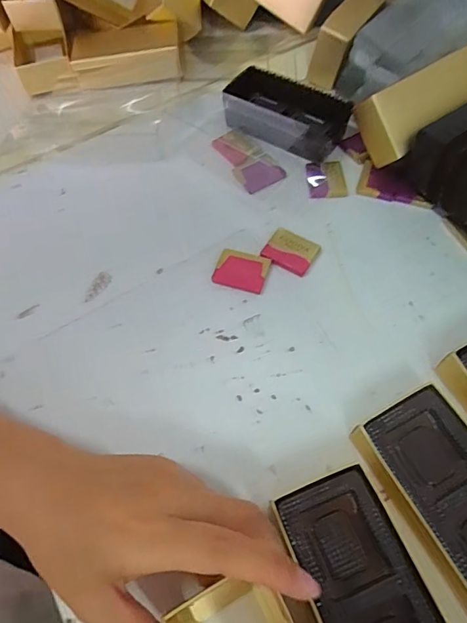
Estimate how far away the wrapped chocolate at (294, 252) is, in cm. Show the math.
Opposite edges: (269, 239), (313, 262)
True size ≈ 4.0 cm
Size in pixels = √((313 - 269)² + (262 - 239)²) = 50 px
Focal length ≈ 430 px
Depth = focal length · true size / size in pixels = 430 · 4.0 / 50 = 34.4 cm
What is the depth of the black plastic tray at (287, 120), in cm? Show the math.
Opposite edges: (222, 91), (343, 136)
True size ≈ 12.1 cm
Size in pixels = √((343 - 222)² + (136 - 91)²) = 129 px
Depth = focal length · true size / size in pixels = 430 · 12.1 / 129 = 40.3 cm
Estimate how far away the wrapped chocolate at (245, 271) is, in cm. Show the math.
Opposite edges: (216, 265), (266, 277)
True size ≈ 4.1 cm
Size in pixels = √((266 - 216)² + (277 - 265)²) = 51 px
Depth = focal length · true size / size in pixels = 430 · 4.1 / 51 = 34.6 cm
